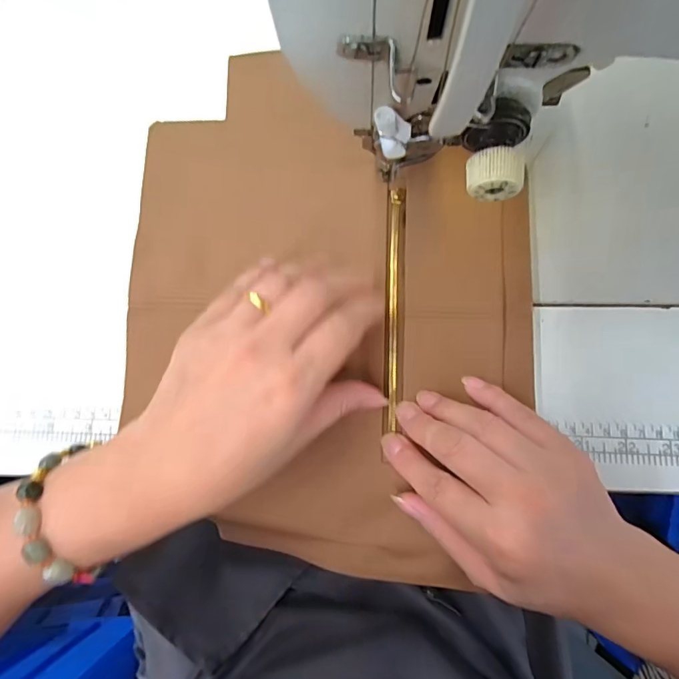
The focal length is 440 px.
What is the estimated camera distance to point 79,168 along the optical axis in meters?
0.42

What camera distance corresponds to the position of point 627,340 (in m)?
0.27

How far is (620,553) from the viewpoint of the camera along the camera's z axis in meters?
0.21

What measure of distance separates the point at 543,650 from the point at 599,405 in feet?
0.88

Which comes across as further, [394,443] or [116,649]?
[116,649]

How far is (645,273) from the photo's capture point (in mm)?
279

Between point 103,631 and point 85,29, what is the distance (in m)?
0.66

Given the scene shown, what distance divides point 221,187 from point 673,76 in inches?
11.95

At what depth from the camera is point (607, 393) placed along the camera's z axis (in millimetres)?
270

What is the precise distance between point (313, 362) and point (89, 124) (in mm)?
364

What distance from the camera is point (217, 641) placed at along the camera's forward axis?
0.36 meters

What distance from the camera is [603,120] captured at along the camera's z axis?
0.29m

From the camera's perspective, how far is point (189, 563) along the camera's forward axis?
14.51 inches

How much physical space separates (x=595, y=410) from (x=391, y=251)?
0.16 metres

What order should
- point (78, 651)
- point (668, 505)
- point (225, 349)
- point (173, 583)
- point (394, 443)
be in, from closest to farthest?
point (225, 349) → point (394, 443) → point (173, 583) → point (78, 651) → point (668, 505)

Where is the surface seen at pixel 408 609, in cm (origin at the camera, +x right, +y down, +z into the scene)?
(5.7, 22.3, 36.5)

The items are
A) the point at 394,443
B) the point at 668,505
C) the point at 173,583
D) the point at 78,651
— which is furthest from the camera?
the point at 668,505

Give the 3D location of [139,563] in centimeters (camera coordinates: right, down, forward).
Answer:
(-15.8, 17.7, 34.9)

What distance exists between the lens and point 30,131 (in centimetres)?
38.0

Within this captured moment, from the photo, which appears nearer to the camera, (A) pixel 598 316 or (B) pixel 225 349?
(B) pixel 225 349

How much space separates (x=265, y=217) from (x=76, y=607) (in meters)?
0.67

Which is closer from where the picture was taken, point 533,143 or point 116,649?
point 533,143

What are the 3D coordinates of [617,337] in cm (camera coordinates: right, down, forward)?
(17.3, -0.1, 27.4)
